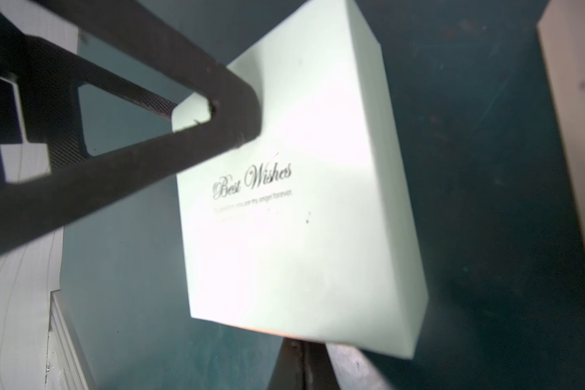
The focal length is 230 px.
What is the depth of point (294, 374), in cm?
7.2
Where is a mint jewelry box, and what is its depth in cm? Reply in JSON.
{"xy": [301, 209], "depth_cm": 7.2}
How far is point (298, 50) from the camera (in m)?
0.075
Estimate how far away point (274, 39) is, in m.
0.080
